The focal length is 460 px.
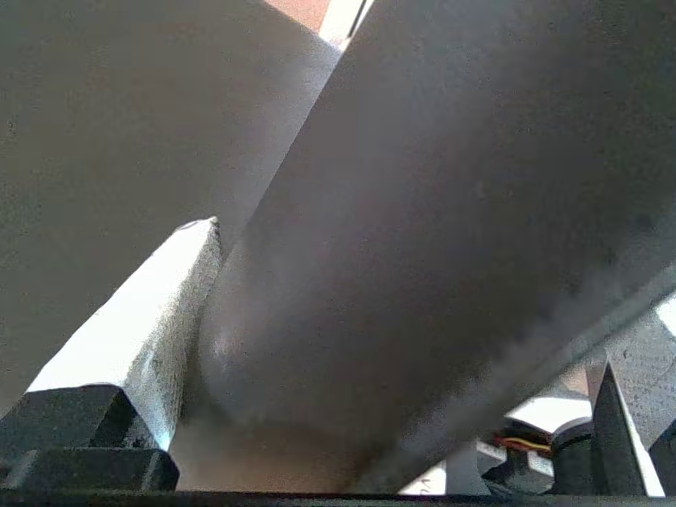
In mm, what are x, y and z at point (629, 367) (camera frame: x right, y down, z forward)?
(60, 24, 91)

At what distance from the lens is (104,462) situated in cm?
6.4

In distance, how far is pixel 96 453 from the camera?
0.065 meters

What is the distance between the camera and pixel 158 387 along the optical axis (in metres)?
0.087

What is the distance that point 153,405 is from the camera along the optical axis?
85 mm

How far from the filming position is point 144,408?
82 mm

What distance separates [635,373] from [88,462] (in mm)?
98

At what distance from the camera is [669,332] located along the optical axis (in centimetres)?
8.0

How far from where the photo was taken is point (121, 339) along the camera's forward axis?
83 millimetres

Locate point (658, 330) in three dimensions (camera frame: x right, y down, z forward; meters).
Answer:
(0.060, 0.014, 0.083)

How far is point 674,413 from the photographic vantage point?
0.078 metres

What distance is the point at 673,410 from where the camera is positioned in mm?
79

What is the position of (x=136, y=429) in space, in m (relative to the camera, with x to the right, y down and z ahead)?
(-0.034, 0.030, 0.079)
